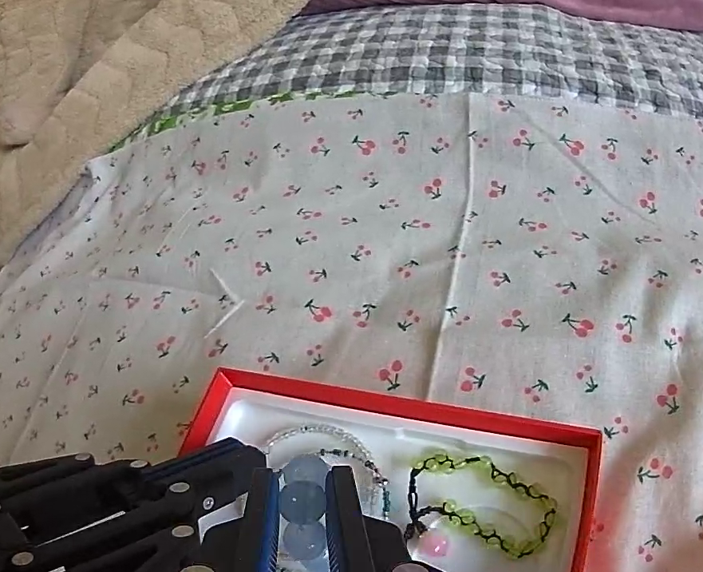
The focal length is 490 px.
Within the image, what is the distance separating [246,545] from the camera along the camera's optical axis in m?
0.08

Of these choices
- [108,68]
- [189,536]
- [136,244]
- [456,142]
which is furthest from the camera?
[108,68]

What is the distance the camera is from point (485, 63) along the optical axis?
370mm

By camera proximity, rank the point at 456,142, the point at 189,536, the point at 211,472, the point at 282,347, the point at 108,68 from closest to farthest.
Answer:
the point at 189,536
the point at 211,472
the point at 282,347
the point at 456,142
the point at 108,68

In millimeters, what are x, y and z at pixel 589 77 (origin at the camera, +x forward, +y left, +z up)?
(343, -195, 175)

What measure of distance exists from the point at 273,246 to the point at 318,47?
0.801 feet

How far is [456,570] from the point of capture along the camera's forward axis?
6.51 inches

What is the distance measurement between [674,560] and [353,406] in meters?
0.17

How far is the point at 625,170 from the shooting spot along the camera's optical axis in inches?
11.93

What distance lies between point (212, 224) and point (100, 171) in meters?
0.23

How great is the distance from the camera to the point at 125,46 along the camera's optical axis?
0.53 meters

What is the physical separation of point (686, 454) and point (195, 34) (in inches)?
23.92

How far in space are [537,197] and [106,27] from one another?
66.3cm

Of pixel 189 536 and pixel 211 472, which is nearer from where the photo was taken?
pixel 189 536

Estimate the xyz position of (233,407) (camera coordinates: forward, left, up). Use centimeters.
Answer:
(22.9, 5.7, -5.9)

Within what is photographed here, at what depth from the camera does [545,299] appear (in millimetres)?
265

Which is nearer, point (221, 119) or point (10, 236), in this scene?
point (221, 119)

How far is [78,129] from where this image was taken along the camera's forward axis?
0.50m

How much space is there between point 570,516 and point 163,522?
0.492 ft

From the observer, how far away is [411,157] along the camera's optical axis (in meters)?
0.36

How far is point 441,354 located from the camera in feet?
0.86

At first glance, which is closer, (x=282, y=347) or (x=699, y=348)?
(x=699, y=348)

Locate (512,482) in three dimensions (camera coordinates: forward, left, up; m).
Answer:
(0.179, -0.067, -0.077)
